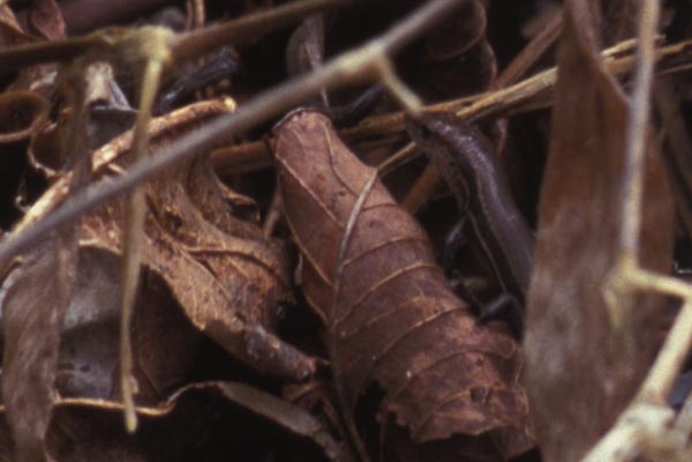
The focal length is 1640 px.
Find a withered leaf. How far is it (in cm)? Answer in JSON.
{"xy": [197, 247], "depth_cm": 30.0}
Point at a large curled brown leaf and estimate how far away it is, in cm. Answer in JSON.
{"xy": [392, 302], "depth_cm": 30.2}
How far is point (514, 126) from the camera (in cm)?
37.3
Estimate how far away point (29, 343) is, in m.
0.26
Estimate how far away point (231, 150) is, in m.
0.35
